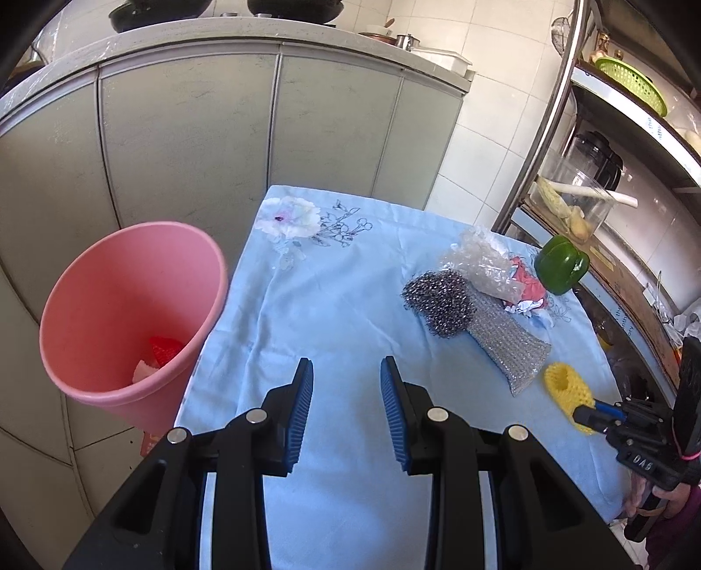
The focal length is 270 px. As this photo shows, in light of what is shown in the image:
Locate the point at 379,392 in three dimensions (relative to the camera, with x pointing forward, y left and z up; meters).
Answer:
(0.191, -0.023, -0.070)

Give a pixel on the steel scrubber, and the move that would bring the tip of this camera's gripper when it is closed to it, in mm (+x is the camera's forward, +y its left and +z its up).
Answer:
(440, 303), offset (98, -81, 30)

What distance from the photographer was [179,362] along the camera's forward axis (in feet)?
0.520

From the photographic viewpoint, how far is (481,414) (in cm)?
19.0

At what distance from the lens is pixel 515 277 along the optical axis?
262 millimetres

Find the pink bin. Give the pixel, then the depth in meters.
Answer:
(131,316), 0.288 meters

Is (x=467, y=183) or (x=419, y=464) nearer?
(x=419, y=464)

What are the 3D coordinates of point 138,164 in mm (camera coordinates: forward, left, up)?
(380, 434, 275)

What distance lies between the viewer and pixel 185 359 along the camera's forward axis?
0.531ft

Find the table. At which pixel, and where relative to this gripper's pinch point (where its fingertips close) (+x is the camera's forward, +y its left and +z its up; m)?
[350,307], offset (0.111, -0.002, 0.026)

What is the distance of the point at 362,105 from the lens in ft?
2.024

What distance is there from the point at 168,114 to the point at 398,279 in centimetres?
54.1

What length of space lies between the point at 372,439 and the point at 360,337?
0.085 m

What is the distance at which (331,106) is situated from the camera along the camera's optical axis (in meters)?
0.572

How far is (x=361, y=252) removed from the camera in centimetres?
29.6

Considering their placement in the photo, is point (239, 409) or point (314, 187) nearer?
point (239, 409)

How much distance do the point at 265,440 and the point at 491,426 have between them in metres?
0.193

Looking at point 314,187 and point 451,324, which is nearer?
point 451,324

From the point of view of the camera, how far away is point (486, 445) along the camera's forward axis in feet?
0.212

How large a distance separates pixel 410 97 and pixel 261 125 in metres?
0.494
